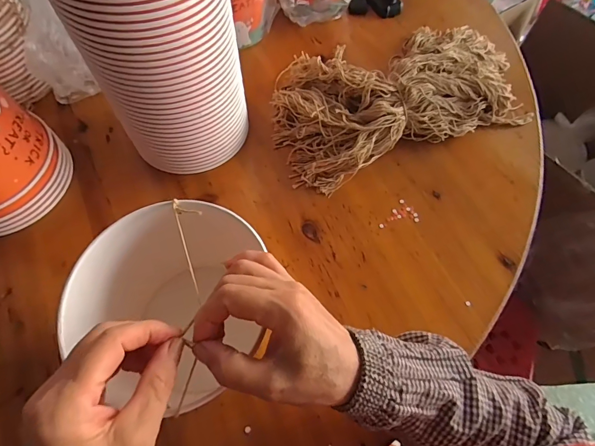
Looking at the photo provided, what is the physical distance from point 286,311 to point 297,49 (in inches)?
20.77

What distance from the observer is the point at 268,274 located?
0.870 feet

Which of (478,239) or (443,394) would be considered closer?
(443,394)

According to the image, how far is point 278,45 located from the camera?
24.12 inches

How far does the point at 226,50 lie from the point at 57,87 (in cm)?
28.1

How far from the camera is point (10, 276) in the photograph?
433 mm

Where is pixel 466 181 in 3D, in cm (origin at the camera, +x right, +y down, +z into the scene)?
(23.3, -5.8, 49.1)

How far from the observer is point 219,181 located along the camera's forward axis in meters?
0.494

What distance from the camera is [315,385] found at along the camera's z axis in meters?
0.230

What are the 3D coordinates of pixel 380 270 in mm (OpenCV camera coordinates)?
(102, 57, 445)

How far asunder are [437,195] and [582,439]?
0.284 m

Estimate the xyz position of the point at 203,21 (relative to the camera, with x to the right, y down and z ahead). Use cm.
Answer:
(-9.9, -21.3, 36.8)

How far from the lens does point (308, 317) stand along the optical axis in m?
0.230

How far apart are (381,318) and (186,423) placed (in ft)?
0.748

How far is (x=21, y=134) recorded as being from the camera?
0.407 metres

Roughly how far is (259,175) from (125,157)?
19.2 centimetres

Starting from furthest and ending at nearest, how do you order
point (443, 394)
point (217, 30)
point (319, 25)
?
point (319, 25)
point (217, 30)
point (443, 394)

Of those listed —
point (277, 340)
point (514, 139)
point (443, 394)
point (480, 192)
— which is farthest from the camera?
point (514, 139)

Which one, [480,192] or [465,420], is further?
[480,192]

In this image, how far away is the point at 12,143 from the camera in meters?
0.395

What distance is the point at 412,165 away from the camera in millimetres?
511

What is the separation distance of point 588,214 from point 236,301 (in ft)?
2.044

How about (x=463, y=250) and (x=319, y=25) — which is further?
(x=319, y=25)
